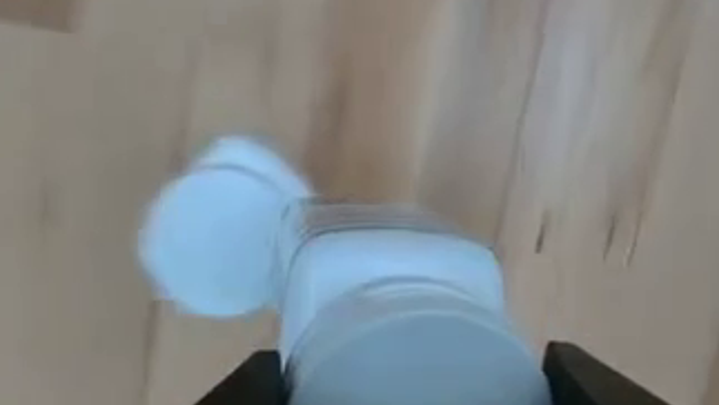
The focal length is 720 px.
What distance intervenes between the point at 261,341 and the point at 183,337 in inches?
1.15

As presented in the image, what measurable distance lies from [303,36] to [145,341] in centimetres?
12.5

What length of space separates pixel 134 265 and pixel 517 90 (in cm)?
15.3

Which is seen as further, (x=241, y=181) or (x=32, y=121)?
(x=32, y=121)

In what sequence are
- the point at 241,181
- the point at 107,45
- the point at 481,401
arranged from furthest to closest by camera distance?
the point at 107,45
the point at 241,181
the point at 481,401

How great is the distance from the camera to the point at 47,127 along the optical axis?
0.253 meters

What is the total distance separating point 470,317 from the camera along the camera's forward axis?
0.300 feet

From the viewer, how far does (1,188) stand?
0.254m

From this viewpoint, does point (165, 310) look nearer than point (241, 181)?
No

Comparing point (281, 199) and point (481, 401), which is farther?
point (281, 199)

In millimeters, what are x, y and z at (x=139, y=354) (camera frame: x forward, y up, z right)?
(266, -57, -83)

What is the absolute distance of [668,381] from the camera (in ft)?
0.945

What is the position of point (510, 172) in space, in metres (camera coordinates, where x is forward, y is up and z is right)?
(0.272, 0.011, 0.055)

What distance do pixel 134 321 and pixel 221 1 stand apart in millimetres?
119

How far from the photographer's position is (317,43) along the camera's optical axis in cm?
25.9

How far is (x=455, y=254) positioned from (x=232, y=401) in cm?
4.5

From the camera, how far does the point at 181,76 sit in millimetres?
256

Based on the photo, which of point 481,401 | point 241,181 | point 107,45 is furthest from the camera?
point 107,45

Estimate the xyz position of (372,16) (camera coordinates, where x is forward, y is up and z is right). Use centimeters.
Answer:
(26.0, 6.4, 0.4)

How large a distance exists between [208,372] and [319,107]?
107mm

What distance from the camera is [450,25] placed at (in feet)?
0.864

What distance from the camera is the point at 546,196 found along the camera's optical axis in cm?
27.4

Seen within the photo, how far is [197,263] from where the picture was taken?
0.597 feet
